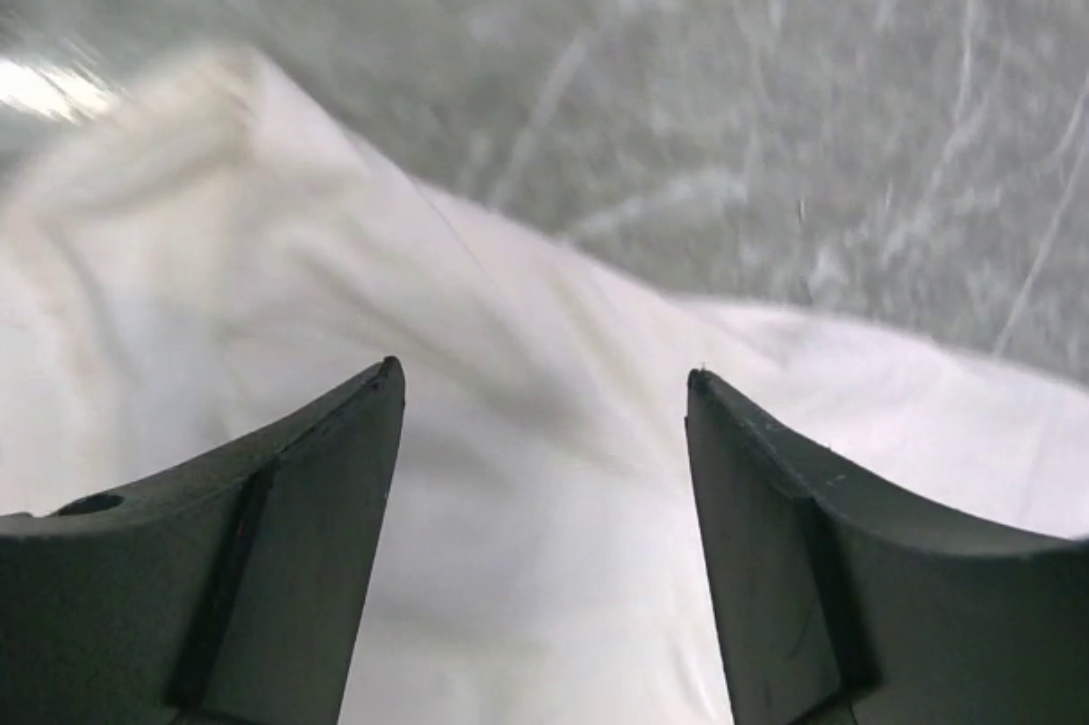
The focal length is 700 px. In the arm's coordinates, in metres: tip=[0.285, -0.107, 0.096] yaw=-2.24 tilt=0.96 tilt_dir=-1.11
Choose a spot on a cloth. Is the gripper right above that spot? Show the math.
Cloth: at (217, 255)
Where the gripper would land: (416, 344)
Error right in the image ≈ -0.057 m
Error up in the image ≈ 0.027 m
Image right, in the arm's axes = (cos(yaw), sin(yaw)) = (cos(-2.24), sin(-2.24)) = (-0.620, -0.784)
Image up, in the arm's axes = (-sin(yaw), cos(yaw)) = (0.784, -0.620)
Move = error right × image right + error up × image up = -0.057 × (-0.620, -0.784) + 0.027 × (0.784, -0.620) = (0.057, 0.028) m
Target = tip + move = (0.285, -0.107) + (0.057, 0.028) = (0.342, -0.079) m
Distance to move = √(0.057² + 0.028²) = 0.064 m
Lined up (within 0.02 m)? 0.064 ≥ 0.02, so no
